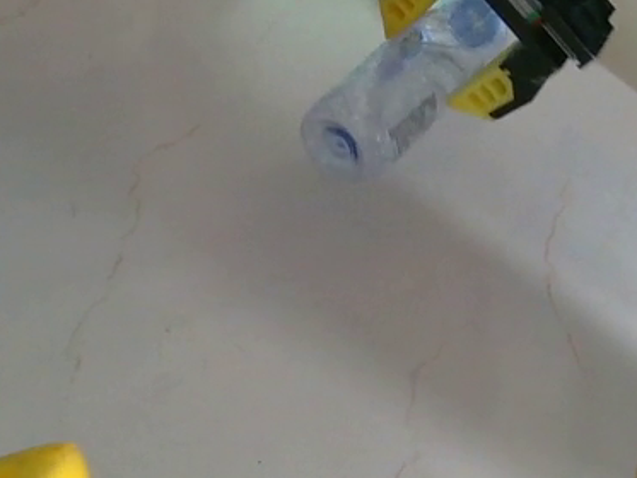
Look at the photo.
Is pixel (46, 130) more distant from the camera than 28 centimetres? Answer yes or no.

yes

Is pixel (528, 169) more distant from the camera than 70 centimetres? Answer yes or no.

no

Is pixel (526, 282) more distant from the camera than 30 centimetres? Answer yes or no.

yes

Is pixel (434, 338) more distant from the camera than 60 centimetres? Answer yes or no.

no

